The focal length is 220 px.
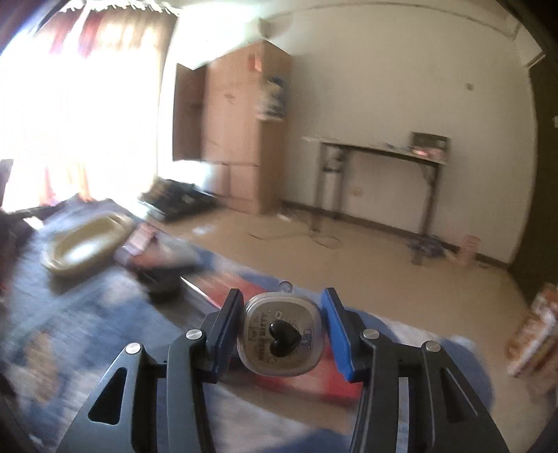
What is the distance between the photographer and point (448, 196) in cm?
132.6

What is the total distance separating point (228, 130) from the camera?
1786mm

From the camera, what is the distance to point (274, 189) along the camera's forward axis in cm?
205.5

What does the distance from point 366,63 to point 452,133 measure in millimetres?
946

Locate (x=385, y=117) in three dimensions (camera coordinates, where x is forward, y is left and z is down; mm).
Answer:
(1422, -864, -997)

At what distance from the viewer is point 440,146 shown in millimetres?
1145

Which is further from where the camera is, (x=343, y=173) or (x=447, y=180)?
(x=343, y=173)

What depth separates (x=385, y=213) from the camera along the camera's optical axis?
5.641 feet

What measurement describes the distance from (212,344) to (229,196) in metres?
2.06

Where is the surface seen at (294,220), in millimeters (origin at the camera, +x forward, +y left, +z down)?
(1873, -124, -155)

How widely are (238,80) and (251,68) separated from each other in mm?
179

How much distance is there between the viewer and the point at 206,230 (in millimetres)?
1620

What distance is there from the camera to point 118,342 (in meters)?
0.18

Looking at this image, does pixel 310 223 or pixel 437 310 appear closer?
pixel 437 310

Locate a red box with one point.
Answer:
(303, 379)

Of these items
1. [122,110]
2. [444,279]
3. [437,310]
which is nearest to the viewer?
[437,310]

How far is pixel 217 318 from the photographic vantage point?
0.08 m

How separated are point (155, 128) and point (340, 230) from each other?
216.2 cm

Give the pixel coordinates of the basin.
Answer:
[83,247]
